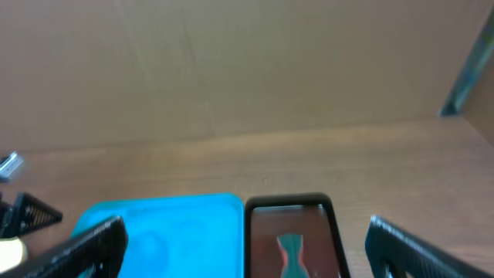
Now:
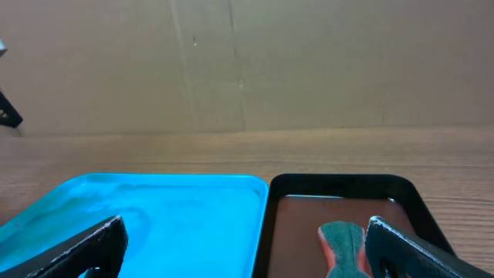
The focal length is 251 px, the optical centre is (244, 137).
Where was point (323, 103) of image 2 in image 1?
[275, 114]
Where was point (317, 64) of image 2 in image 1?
[269, 87]
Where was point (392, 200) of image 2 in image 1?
[320, 206]
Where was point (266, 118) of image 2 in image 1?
[231, 127]
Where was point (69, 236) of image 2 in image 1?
hidden
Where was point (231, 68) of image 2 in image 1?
[197, 92]
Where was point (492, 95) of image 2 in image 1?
[393, 103]
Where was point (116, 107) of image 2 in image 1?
[94, 127]
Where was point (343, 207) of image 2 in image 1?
[291, 215]
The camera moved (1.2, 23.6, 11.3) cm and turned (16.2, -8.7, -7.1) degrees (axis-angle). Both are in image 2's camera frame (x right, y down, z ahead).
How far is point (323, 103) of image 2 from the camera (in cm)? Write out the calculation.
In image 1: (275, 114)
Lens distortion: small
Corrected for the turn = (275, 114) rotated by (-16.2, 8.7, 7.1) degrees = (314, 193)
Shift in y = 193 - 103 = 90 px
Pixels from centre = 193 - 137 = 56 px
Depth = (focal length · move down - pixels from centre · move ahead) / shift = (251 · 23.6 - 56 · 11.3) / 90 = (5923.6 - 632.8) / 90 = 5290.8 / 90 = 58.8 cm
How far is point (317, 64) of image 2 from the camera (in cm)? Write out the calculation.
In image 1: (269, 87)
Lens distortion: small
Corrected for the turn = (269, 87) rotated by (-16.2, 8.7, 7.1) degrees = (310, 164)
Shift in y = 164 - 64 = 100 px
Pixels from centre = 164 - 137 = 27 px
Depth = (focal length · move down - pixels from centre · move ahead) / shift = (251 · 23.6 - 27 · 11.3) / 100 = (5923.6 - 305.1) / 100 = 5618.5 / 100 = 56.2 cm
